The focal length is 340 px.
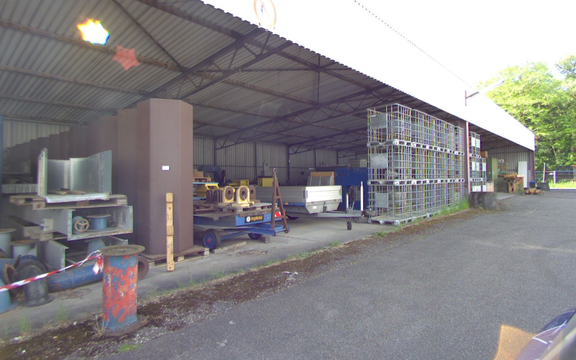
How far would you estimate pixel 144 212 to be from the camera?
5627 mm

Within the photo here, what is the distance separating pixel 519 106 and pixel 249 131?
123ft

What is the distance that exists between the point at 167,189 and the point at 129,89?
8.66 meters

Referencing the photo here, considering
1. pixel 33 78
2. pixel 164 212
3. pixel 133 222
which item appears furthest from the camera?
pixel 33 78

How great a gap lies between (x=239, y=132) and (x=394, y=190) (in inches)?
526

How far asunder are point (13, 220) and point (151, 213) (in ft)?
14.4

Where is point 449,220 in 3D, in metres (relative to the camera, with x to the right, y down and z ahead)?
(5.18, 1.24, 11.16)

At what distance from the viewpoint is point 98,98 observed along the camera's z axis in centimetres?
1328

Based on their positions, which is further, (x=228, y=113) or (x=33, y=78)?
(x=228, y=113)

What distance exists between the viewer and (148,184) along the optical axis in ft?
18.1

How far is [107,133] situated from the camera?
6.87 meters

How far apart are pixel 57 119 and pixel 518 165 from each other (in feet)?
136

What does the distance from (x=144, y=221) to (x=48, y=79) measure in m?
8.72

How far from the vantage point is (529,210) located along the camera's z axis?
1448 centimetres

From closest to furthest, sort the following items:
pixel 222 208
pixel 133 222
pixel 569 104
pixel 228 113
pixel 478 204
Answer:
pixel 133 222 < pixel 222 208 < pixel 478 204 < pixel 228 113 < pixel 569 104

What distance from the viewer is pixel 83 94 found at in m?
12.7

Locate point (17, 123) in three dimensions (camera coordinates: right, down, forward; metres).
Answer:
(-11.96, -2.41, 14.31)

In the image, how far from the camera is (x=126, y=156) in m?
6.21

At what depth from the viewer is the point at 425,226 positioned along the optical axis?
9.80 meters

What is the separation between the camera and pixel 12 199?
19.0 ft

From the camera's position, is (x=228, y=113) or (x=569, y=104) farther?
(x=569, y=104)

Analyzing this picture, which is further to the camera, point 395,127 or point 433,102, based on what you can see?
point 433,102

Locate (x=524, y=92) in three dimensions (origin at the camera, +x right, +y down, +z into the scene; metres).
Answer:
(30.55, -10.93, 44.97)
